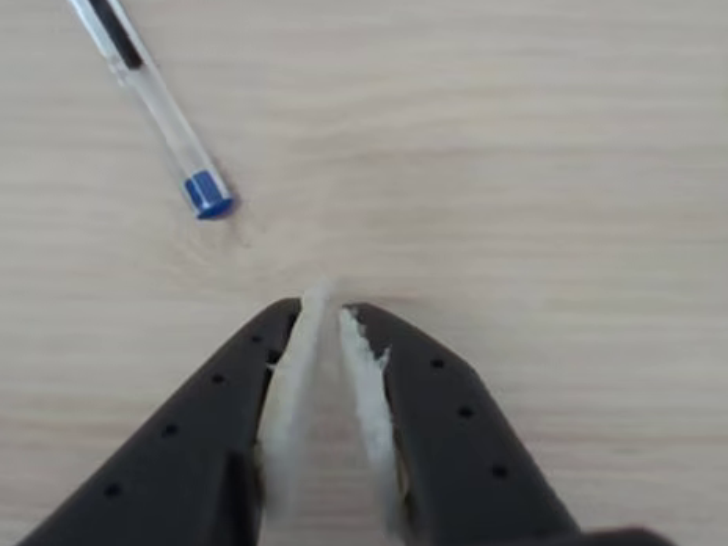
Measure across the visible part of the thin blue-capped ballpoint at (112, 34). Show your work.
Physical span ≈ 1.0 cm
Edges: (96, 44), (131, 24)
Span in pixels = sqrt((131 - 96)^2 + (44 - 24)^2) = 40 px
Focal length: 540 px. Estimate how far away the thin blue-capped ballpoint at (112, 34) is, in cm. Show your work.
Distance from the camera = focal length * physical span / span in pixels = 540 * 1.0 / 40 = 13.5 cm
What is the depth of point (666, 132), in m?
0.122
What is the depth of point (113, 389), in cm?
13.0
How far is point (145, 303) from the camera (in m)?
0.131
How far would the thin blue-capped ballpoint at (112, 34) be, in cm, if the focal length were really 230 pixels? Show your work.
Distance from the camera = focal length * physical span / span in pixels = 230 * 1.0 / 40 = 5.8 cm
